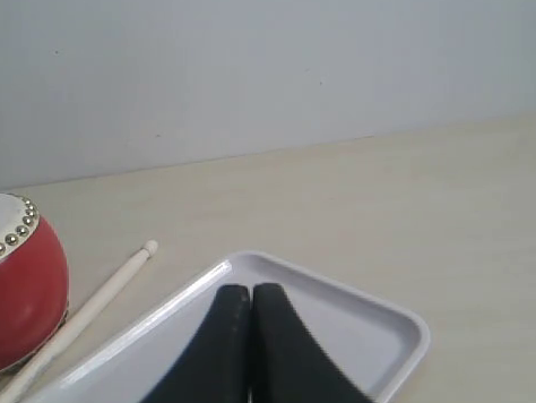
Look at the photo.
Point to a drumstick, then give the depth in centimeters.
[68, 336], 44cm
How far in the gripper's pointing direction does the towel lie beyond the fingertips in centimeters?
The camera can't see the towel from here.
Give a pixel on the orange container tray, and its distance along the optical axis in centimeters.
The camera can't see the orange container tray from here.
